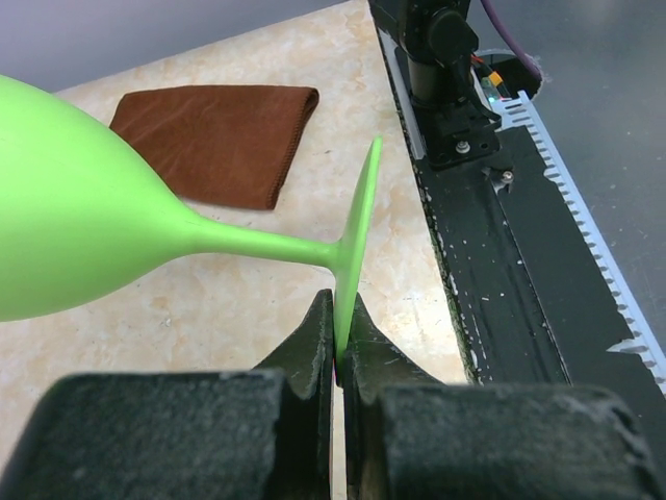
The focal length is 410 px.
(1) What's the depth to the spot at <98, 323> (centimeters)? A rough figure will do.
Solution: 42 cm
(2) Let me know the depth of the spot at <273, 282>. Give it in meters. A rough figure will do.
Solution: 0.39 m
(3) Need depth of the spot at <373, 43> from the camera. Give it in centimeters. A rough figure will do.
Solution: 53 cm
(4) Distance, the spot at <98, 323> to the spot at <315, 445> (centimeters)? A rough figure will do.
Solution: 44 cm
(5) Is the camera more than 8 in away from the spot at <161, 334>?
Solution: yes
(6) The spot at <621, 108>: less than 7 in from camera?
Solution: no
